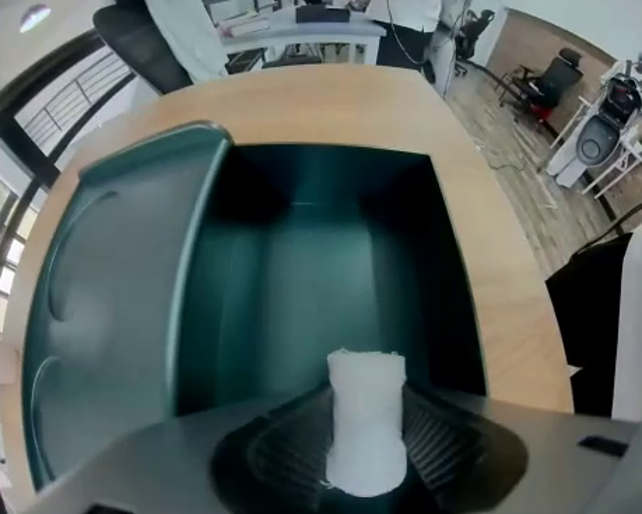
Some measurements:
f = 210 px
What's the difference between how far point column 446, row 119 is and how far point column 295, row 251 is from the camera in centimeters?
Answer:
8.5 cm
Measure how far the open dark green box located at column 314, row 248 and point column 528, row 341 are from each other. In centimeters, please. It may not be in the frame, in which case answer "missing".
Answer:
20.4 cm
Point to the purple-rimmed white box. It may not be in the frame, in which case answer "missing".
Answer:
missing
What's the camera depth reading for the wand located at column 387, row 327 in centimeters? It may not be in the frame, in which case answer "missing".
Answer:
missing
